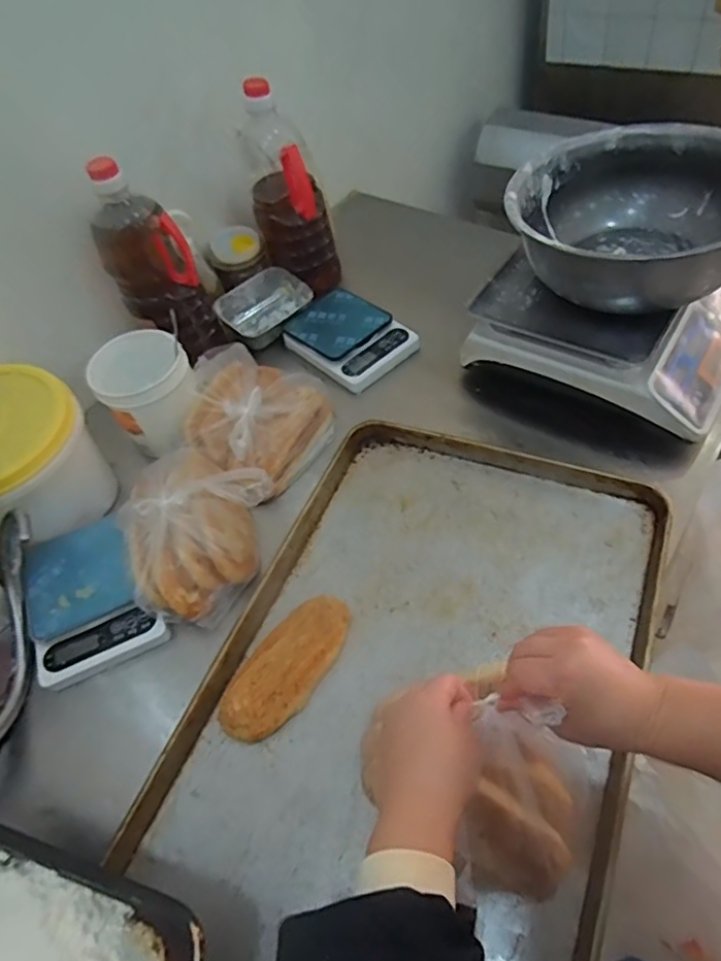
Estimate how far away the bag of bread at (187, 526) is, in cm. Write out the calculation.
Edge pixels: (193, 449), (193, 624)
True size ≈ 19.9 cm
Size in pixels = 624 − 449 = 175 px
Focal length ≈ 600 px
Depth = focal length × true size / size in pixels = 600 × 19.9 / 175 = 68.2 cm
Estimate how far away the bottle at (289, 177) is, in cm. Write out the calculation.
Edge pixels: (262, 76), (317, 296)
True size ≈ 34.3 cm
Size in pixels = √((317 − 262)² + (296 − 76)²) = 227 px
Depth = focal length × true size / size in pixels = 600 × 34.3 / 227 = 90.7 cm
